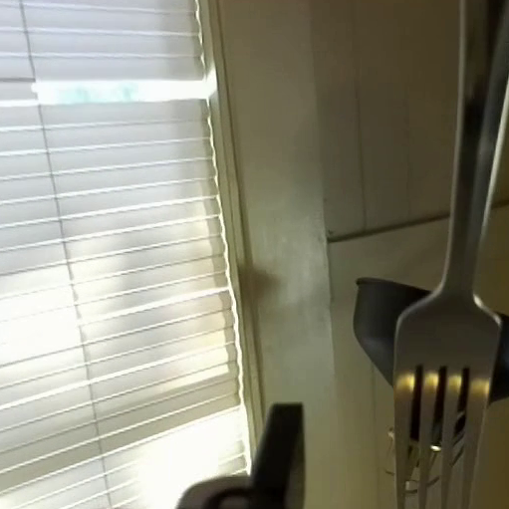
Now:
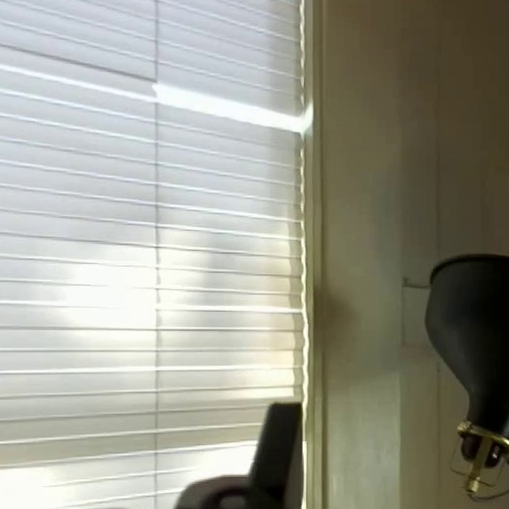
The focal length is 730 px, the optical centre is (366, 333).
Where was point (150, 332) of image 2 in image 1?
[76, 349]
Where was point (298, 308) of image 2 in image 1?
[224, 286]
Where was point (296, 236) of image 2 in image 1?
[213, 213]
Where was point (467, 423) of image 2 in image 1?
[397, 427]
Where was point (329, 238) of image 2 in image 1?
[248, 213]
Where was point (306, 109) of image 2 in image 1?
[208, 69]
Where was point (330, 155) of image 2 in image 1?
[239, 119]
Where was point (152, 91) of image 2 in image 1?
[32, 92]
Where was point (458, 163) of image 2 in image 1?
[379, 96]
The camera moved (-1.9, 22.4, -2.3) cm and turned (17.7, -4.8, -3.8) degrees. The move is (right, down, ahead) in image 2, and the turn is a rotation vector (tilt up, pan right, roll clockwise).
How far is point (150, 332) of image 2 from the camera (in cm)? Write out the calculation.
In image 1: (76, 349)
Lens distortion: small
Corrected for the turn = (76, 349) rotated by (-17.7, 4.8, 3.8) degrees = (124, 561)
Parallax in y = 561 - 332 = 229 px
Pixels from centre = 561 - 333 = 228 px
Depth = (focal length * move down - pixels from centre * move ahead) / parallax = (730 * 22.4 - 228 * (-2.3)) / 229 = (16352 - (-524.4)) / 229 = 16876.4 / 229 = 73.7 cm
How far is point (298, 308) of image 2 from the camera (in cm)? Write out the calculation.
In image 1: (224, 286)
Lens distortion: small
Corrected for the turn = (224, 286) rotated by (-17.7, 4.8, 3.8) degrees = (280, 507)
Parallax in y = 507 - 308 = 199 px
Pixels from centre = 507 - 333 = 174 px
Depth = (focal length * move down - pixels from centre * move ahead) / parallax = (730 * 22.4 - 174 * (-2.3)) / 199 = (16352 - (-400.2)) / 199 = 16752.2 / 199 = 84.2 cm
